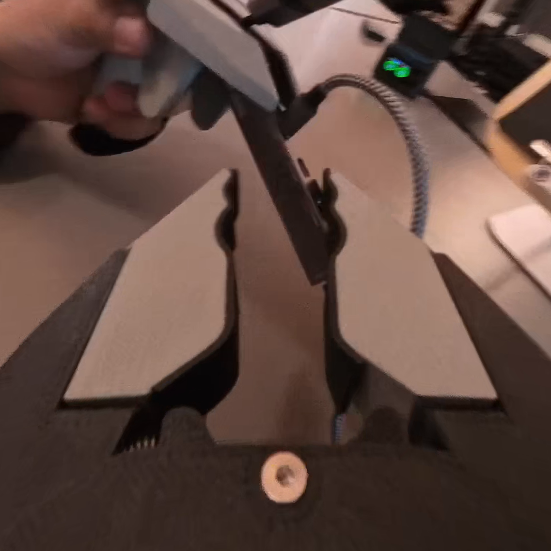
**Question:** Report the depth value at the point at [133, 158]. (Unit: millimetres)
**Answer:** 285 millimetres

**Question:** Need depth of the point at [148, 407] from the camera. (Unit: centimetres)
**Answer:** 6.7 centimetres

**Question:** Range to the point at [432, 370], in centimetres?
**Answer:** 7.1 centimetres

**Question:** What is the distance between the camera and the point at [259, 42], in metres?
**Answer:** 0.134 metres

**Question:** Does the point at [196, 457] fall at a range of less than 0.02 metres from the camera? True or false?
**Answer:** false

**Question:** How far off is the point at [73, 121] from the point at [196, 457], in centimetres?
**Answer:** 23.1 centimetres

